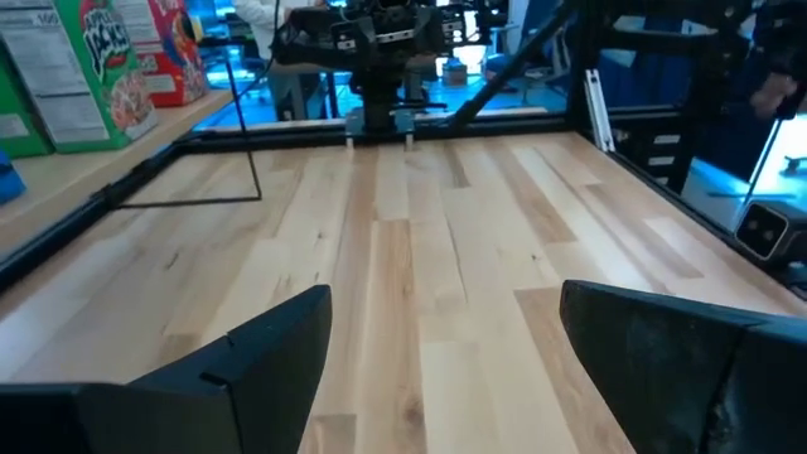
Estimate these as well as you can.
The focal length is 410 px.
Q: sideways move needed to align with the blue box located at (13, 187) in centimeters?
A: I'd say 22.7 cm left.
Q: sideways move needed to align with the green cereal box located at (66, 38) in centimeters?
A: I'd say 22.6 cm left.
Q: sideways move needed to align with the red box located at (169, 77) in centimeters?
A: I'd say 24.2 cm left.
Q: how far do I still have to push forward to be even with the green cereal box located at (66, 38)
I need it in centimeters.
A: 18.4 cm from the fingertips.
Q: wrist view, how much up or down to line the jaws with the red box located at (169, 77) in centimeters?
A: Target offset 6.2 cm up.
Q: up or down, end-effector frame, gripper line to the green cereal box located at (66, 38), how far
I need it in centimeters.
A: Nudge it 8.3 cm up.
Q: Range to the blue box located at (13, 187) in centimeters?
A: Its depth is about 22.2 cm.
